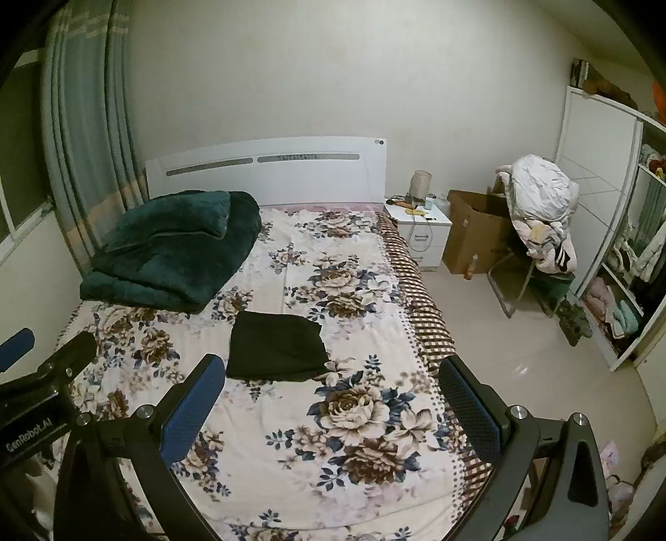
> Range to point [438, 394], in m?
0.645 metres
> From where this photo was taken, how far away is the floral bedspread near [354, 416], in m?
0.606 metres
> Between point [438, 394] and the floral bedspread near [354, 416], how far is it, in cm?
25.2 centimetres
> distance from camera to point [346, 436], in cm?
56.2 centimetres
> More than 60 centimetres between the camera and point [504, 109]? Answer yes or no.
yes
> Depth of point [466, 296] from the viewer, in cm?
174.6 centimetres
